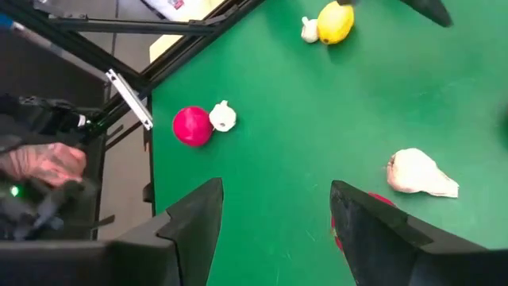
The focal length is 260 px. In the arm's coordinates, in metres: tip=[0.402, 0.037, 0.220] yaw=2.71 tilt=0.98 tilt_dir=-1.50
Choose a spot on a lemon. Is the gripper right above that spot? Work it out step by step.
Lemon: pixel (336, 19)
Going straight down, the gripper lands at: (383, 237)
Error right in the picture ≈ 0.004 m
Error up in the picture ≈ 0.286 m
Picture right, in the arm's axes = (cos(yaw), sin(yaw)) = (cos(2.71), sin(2.71)) = (-0.908, 0.418)
Picture up, in the arm's axes = (-sin(yaw), cos(yaw)) = (-0.418, -0.908)
Move = error right × picture right + error up × picture up = 0.004 × (-0.908, 0.418) + 0.286 × (-0.418, -0.908) = (-0.123, -0.258) m
Target = tip + move = (0.402, 0.037) + (-0.123, -0.258) = (0.279, -0.221) m
Length of the move = √((-0.123)² + (-0.258)²) = 0.286 m
Lined up (within 0.02 m)? 0.286 ≥ 0.02, so no
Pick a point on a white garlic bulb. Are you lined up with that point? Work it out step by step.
White garlic bulb: pixel (223, 114)
Going straight down, the gripper lands at: (383, 237)
Error right in the picture ≈ -0.194 m
Error up in the picture ≈ 0.197 m
Picture right, in the arm's axes = (cos(yaw), sin(yaw)) = (cos(2.71), sin(2.71)) = (-0.908, 0.418)
Picture up, in the arm's axes = (-sin(yaw), cos(yaw)) = (-0.418, -0.908)
Move = error right × picture right + error up × picture up = -0.194 × (-0.908, 0.418) + 0.197 × (-0.418, -0.908) = (0.094, -0.260) m
Target = tip + move = (0.402, 0.037) + (0.094, -0.260) = (0.496, -0.223) m
Length of the move = √(0.094² + (-0.260)²) = 0.276 m
Lined up (within 0.02 m)? 0.276 ≥ 0.02, so no
